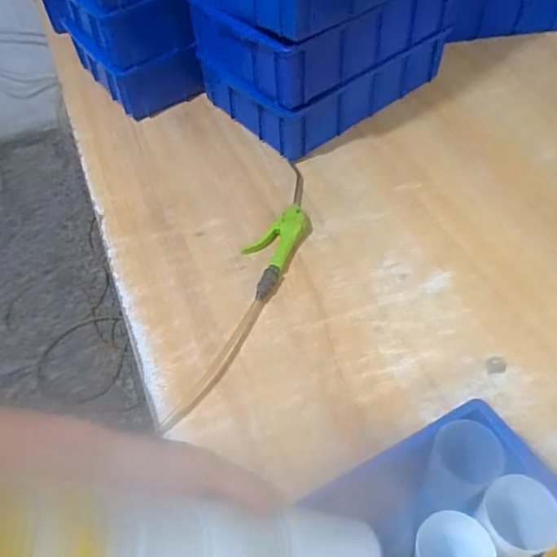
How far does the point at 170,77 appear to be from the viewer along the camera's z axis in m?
0.952

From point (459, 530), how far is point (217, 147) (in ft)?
2.290

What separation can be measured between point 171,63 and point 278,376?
61.4 cm

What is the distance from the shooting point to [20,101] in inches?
80.81

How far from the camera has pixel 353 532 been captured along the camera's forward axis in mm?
374

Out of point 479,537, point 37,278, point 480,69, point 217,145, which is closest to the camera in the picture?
point 479,537

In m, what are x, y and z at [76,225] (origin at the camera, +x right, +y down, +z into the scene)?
(-0.700, -0.184, 1.802)

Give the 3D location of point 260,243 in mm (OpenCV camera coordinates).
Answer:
(-27, -51, 769)

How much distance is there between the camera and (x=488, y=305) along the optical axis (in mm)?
706

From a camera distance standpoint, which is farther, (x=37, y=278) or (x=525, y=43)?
(x=37, y=278)

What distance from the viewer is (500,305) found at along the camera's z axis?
0.706 metres

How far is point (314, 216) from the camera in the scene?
80.6 centimetres

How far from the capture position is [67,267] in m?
1.692

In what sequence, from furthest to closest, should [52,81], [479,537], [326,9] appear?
1. [52,81]
2. [326,9]
3. [479,537]

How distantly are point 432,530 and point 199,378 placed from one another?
32.3 cm

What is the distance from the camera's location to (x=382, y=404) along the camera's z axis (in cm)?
62.4

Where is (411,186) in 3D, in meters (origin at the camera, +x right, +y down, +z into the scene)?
(0.213, -0.148, 0.834)

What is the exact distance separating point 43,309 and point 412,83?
1.290 meters

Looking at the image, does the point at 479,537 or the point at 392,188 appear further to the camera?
the point at 392,188

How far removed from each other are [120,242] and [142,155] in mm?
202

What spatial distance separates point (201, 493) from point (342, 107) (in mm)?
718

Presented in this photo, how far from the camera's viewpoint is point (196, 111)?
0.980 metres

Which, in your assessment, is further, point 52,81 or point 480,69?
point 52,81
